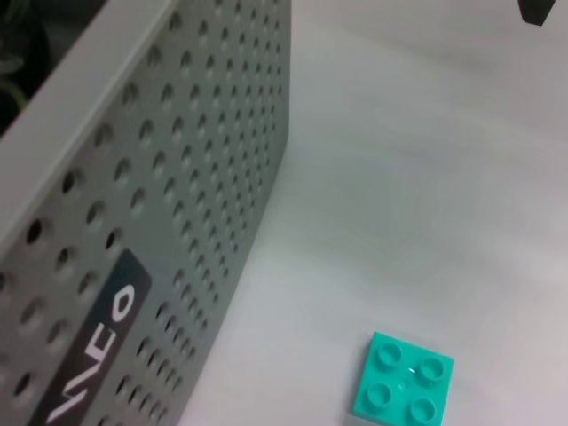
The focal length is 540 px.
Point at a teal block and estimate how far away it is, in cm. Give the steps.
Position in the image: (405, 381)
Edges: (363, 374), (447, 397)
Apparent span = √((447 - 363)² + (397 - 374)²) = 87 px
True span ≈ 3.1 cm
Depth = focal length · true span / apparent span = 540 · 3.1 / 87 = 19.2 cm
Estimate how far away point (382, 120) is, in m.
0.274
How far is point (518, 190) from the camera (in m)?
0.251
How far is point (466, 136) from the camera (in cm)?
26.7
